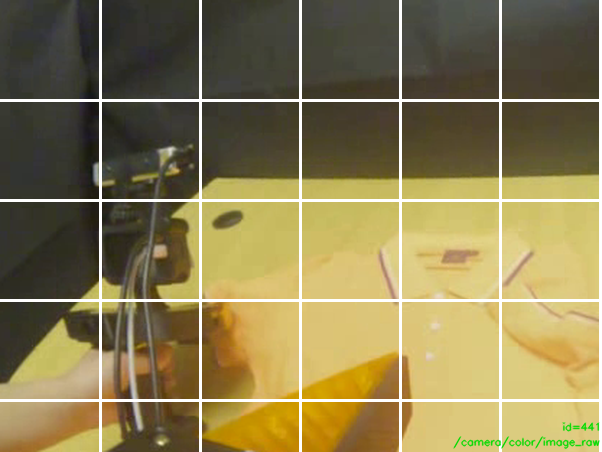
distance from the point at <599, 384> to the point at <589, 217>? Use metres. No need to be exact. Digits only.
0.28
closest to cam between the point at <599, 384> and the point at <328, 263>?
point at <599, 384>
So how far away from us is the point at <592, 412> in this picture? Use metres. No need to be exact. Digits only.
0.28
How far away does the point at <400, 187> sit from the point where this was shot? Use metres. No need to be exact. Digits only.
0.69
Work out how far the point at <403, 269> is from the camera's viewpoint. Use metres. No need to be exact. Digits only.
0.50
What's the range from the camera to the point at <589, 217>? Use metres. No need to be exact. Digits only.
0.48
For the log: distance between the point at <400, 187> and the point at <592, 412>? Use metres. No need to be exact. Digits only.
0.48
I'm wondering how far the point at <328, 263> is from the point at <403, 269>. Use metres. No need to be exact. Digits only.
0.10
